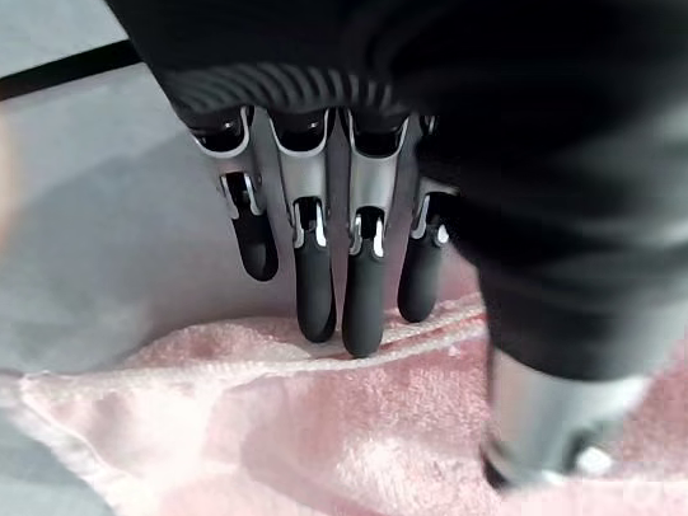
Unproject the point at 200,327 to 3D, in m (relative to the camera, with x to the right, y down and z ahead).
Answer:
(-0.070, 0.034, 0.193)

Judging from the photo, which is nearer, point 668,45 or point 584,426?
point 668,45

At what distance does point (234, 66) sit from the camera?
0.255 feet

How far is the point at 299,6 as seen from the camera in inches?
2.46

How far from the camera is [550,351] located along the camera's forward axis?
0.248 ft

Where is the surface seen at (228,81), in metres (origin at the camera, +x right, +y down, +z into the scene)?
(-0.023, -0.035, 0.082)

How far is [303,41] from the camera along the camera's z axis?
69mm

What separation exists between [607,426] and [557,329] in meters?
0.033

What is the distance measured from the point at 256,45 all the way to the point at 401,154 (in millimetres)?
73

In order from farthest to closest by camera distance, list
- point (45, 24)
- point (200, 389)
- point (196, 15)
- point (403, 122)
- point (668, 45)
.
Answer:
point (200, 389) > point (45, 24) > point (403, 122) > point (196, 15) > point (668, 45)

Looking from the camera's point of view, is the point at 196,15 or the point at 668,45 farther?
the point at 196,15

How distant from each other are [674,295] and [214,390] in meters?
0.174

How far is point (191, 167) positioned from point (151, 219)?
0.034m

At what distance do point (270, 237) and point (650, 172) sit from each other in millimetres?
133

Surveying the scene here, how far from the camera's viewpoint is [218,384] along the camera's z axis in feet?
0.590

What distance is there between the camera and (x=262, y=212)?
0.510 feet

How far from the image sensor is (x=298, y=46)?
71 mm

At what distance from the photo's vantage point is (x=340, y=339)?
169 millimetres

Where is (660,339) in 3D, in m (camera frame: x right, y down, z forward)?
(0.055, 0.014, 0.068)

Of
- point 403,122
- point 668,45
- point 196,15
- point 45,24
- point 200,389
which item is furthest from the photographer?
point 200,389

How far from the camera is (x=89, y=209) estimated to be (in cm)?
18.5

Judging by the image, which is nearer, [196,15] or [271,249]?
[196,15]
